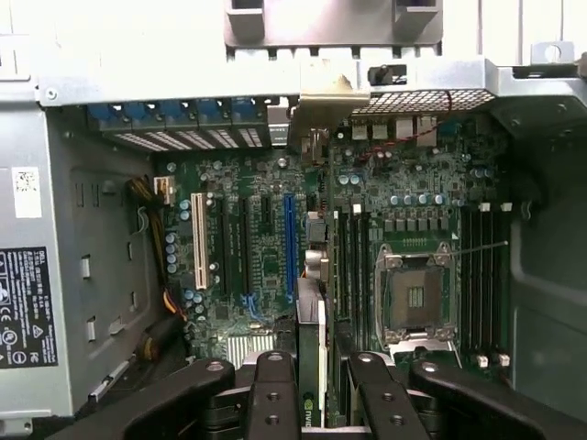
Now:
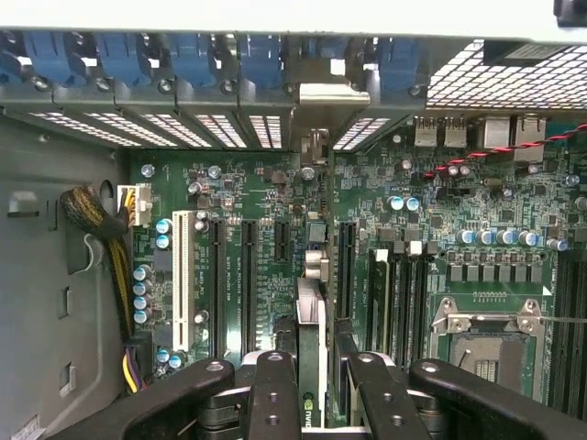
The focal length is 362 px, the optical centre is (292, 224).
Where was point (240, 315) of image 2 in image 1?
[241, 264]
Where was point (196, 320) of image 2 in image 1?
[211, 268]
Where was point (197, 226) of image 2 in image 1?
[208, 203]
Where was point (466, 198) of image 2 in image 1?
[393, 174]
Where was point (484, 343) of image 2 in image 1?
[412, 274]
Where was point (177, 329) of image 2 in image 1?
[198, 274]
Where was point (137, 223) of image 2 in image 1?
[167, 202]
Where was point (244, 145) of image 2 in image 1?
[237, 146]
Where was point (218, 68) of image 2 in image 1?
[220, 106]
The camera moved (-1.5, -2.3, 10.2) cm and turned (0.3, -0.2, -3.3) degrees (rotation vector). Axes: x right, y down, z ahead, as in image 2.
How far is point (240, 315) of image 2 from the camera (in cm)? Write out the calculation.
In image 1: (241, 264)
Lens distortion: small
Corrected for the turn = (241, 264) rotated by (-0.3, 0.2, 3.3) degrees = (240, 263)
Shift in y = 263 - 315 = -52 px
Pixels from centre = 263 - 224 = 39 px
Depth = (focal length * move down - pixels from centre * move ahead) / shift = (362 * (-2.3) - 39 * 10.2) / (-52) = (-832.6 - 397.8) / (-52) = -1230.4 / (-52) = 23.7 cm
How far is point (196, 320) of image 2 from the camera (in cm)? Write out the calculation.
In image 1: (211, 268)
Lens distortion: small
Corrected for the turn = (211, 268) rotated by (-0.3, 0.2, 3.3) degrees = (210, 265)
Shift in y = 265 - 320 = -55 px
Pixels from centre = 265 - 224 = 41 px
Depth = (focal length * move down - pixels from centre * move ahead) / shift = (362 * (-2.3) - 41 * 10.2) / (-55) = (-832.6 - 418.2) / (-55) = -1250.8 / (-55) = 22.7 cm
